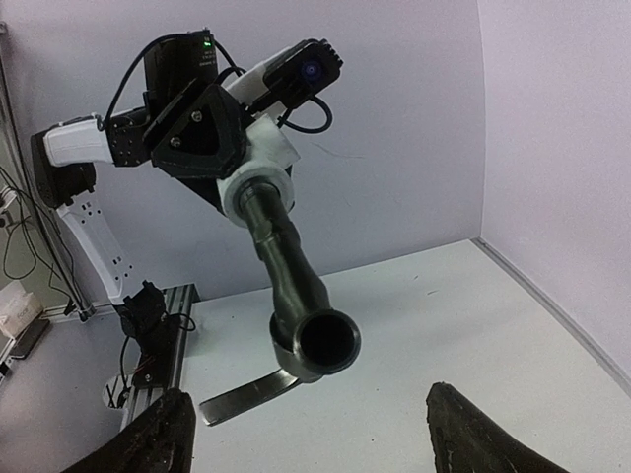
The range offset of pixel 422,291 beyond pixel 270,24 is 12.0 cm.
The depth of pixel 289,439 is 42.9 cm.
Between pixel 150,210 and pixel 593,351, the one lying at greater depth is pixel 150,210.
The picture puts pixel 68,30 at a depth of 47.1 cm.
